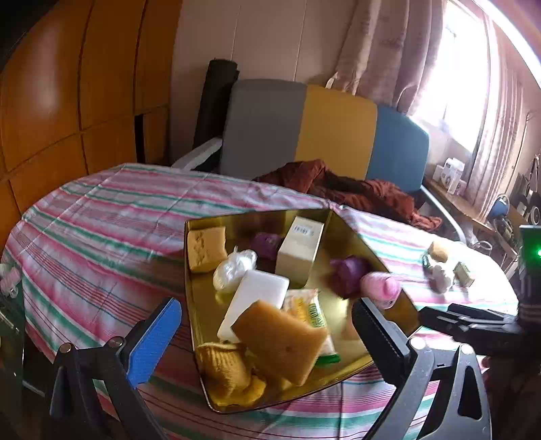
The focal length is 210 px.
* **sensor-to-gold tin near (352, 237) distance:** 34 cm.
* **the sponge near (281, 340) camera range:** 16 cm.
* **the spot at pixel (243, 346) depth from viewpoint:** 16 cm.
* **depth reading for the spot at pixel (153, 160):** 109 cm.
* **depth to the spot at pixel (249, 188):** 52 cm.
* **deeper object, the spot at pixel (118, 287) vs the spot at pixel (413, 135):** The spot at pixel (413, 135).
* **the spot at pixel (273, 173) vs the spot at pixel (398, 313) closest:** The spot at pixel (398, 313).
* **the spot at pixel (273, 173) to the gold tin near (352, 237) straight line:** 40 cm.
